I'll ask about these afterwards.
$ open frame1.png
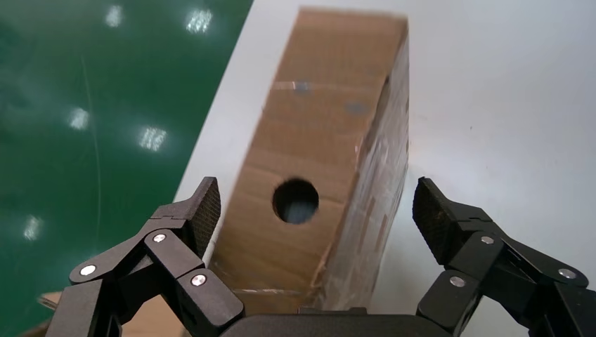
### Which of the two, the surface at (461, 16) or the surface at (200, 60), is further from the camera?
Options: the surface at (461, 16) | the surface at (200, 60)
the surface at (200, 60)

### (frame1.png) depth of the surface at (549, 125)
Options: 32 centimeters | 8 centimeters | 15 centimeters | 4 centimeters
32 centimeters

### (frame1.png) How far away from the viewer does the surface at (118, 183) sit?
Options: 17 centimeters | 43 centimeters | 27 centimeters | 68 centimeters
43 centimeters

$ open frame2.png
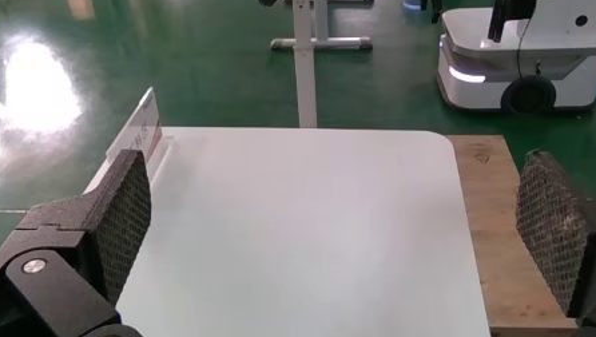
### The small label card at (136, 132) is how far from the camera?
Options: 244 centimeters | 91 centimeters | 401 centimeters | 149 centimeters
91 centimeters

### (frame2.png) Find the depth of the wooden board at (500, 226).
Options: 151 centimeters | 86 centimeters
151 centimeters

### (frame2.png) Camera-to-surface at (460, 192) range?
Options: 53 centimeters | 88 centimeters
88 centimeters

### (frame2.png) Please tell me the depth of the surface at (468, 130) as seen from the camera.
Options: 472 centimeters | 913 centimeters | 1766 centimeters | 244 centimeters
244 centimeters

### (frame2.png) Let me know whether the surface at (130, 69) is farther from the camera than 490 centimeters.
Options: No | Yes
No

